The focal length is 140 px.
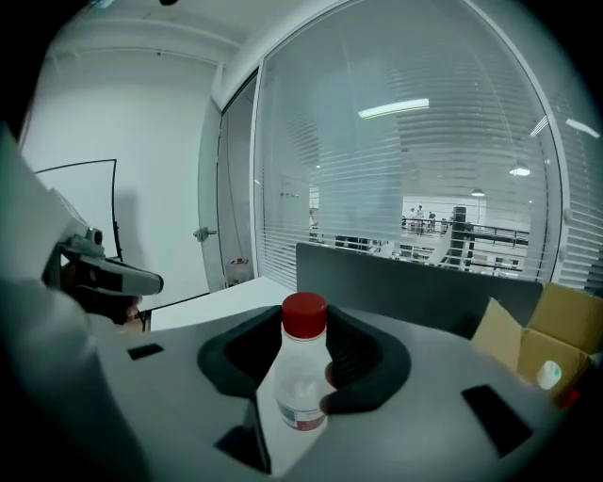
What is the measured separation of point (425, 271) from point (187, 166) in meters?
2.17

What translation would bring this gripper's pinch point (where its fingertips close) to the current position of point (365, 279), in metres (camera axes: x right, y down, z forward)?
(0.193, 0.075, 0.288)

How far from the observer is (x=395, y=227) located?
39.7 centimetres

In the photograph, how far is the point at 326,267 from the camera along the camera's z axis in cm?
48.6

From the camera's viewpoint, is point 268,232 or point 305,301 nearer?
point 305,301

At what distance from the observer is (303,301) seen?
0.10 m

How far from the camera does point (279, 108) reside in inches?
24.31

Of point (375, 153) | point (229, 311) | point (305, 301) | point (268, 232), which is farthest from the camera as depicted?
point (268, 232)

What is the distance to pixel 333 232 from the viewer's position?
0.55 meters

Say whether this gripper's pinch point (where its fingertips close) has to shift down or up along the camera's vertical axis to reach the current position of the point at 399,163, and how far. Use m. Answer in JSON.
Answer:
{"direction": "up", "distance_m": 0.275}

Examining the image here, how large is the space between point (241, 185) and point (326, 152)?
172.4 centimetres

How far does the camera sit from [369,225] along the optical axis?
45.1cm

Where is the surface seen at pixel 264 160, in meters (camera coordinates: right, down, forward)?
(-0.222, -0.437, 0.745)

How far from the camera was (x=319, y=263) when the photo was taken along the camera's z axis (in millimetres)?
503

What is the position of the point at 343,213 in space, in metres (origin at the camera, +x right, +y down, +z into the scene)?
(0.150, -0.086, 0.510)

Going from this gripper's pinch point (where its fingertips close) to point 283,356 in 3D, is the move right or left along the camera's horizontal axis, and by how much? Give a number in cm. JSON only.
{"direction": "left", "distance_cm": 4.6}

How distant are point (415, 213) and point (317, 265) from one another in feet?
1.20

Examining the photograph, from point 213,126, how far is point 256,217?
1.41 m

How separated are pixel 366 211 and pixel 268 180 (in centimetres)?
54.4

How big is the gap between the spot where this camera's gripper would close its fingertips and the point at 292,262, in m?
0.58

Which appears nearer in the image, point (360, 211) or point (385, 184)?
point (385, 184)

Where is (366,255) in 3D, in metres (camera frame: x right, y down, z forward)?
(0.182, 0.056, 0.388)

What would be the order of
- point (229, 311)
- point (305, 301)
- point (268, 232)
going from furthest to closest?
point (268, 232) → point (229, 311) → point (305, 301)

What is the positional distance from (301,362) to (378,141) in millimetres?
686

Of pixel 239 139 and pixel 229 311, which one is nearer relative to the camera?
pixel 229 311

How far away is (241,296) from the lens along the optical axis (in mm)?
594

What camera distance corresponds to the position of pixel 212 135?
1.24 metres
